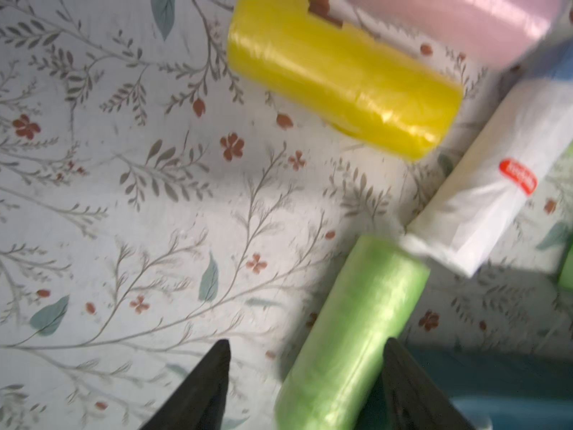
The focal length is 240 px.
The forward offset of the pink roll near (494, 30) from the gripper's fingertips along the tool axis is 10.5 centimetres.
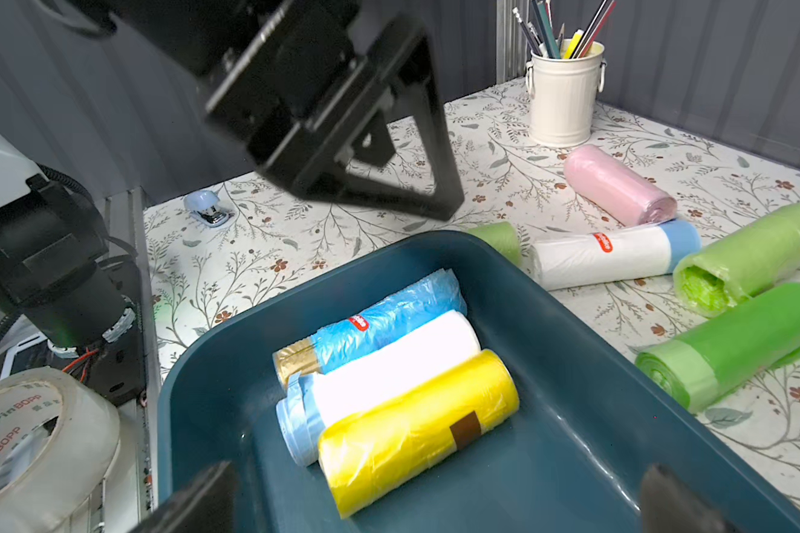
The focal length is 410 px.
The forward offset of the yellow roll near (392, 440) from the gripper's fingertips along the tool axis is 11.0 centimetres.
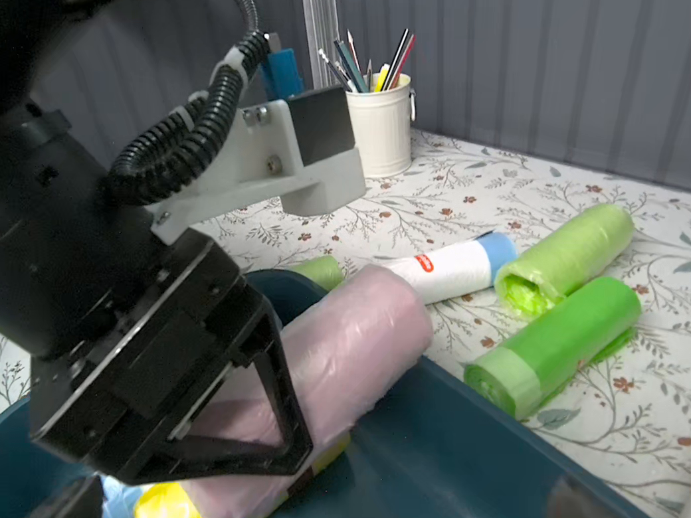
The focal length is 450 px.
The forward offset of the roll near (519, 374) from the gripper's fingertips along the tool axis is 17.1 centimetres.
